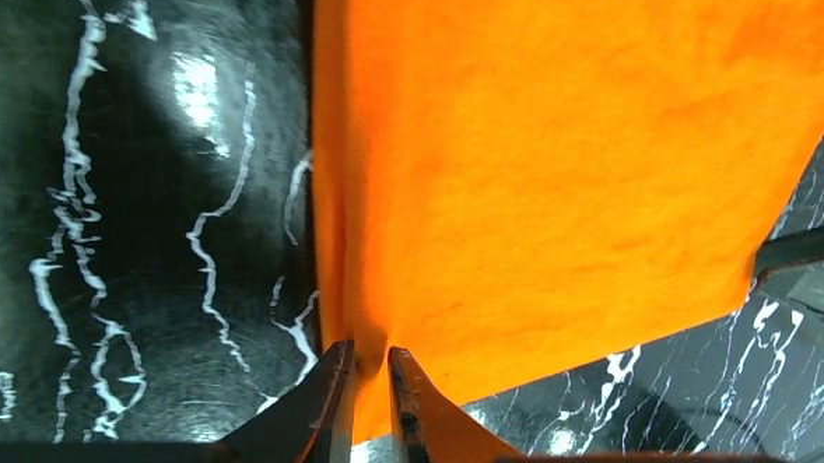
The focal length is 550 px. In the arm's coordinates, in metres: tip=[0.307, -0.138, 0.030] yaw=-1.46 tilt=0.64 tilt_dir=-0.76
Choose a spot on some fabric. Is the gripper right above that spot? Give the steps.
Fabric: at (567, 137)
Spot straight below the gripper: (362, 350)
Gap right in the picture ≈ 0.067 m
Gap up in the picture ≈ 0.053 m
Picture right, in the arm's axes = (cos(yaw), sin(yaw)) = (cos(-1.46), sin(-1.46)) = (0.111, -0.994)
Picture up, in the arm's axes = (-sin(yaw), cos(yaw)) = (0.994, 0.111)
Move = gap right · picture right + gap up · picture up = 0.067 · (0.111, -0.994) + 0.053 · (0.994, 0.111) = (0.060, -0.061) m
Goal = tip + move = (0.307, -0.138) + (0.060, -0.061) = (0.367, -0.199) m
Distance to move = √(0.060² + (-0.061)²) = 0.086 m
Lined up (within 0.02 m)? 0.086 ≥ 0.02, so no
